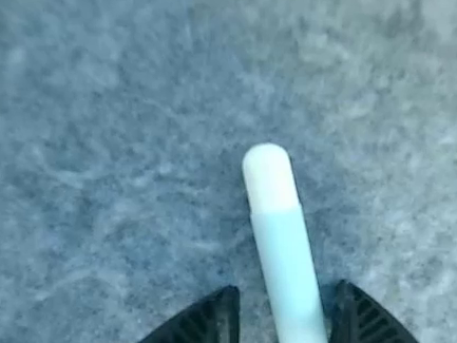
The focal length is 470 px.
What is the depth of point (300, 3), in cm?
11.2
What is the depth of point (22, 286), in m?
0.126
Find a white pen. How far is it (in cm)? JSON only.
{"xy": [279, 229], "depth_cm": 11.5}
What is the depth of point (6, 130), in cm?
11.9
